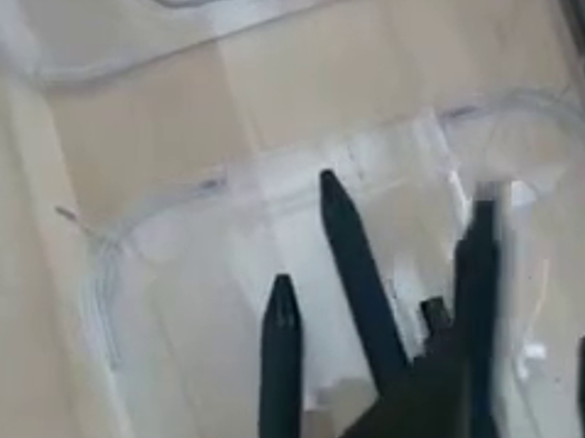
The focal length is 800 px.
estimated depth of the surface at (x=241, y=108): 22.9 cm
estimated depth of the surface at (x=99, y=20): 23.9 cm
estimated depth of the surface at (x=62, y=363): 21.5 cm
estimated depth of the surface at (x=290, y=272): 21.6 cm
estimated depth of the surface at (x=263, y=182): 22.3 cm
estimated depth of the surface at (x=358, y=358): 20.8 cm
